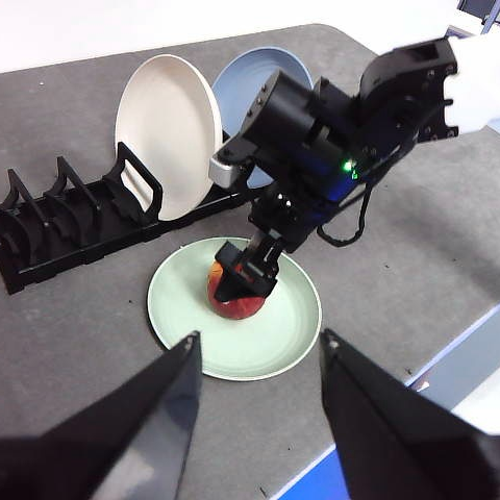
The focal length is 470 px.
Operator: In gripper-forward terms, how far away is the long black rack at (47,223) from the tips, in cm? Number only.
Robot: 36.8
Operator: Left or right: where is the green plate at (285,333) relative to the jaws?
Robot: right
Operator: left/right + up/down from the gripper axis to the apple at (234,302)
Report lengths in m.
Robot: left 0.029; down 0.158
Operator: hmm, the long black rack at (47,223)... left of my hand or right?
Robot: left
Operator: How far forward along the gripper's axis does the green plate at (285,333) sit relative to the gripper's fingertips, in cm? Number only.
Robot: 36.4
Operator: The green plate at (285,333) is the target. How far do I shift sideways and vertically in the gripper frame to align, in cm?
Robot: right 2.8; down 21.0
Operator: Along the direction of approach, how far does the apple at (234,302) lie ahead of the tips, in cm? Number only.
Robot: 34.1
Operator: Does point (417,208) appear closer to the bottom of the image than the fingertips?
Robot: no
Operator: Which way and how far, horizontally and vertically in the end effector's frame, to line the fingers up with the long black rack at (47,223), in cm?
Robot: left 22.8; down 7.8
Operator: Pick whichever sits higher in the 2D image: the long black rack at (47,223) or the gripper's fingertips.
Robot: the long black rack at (47,223)
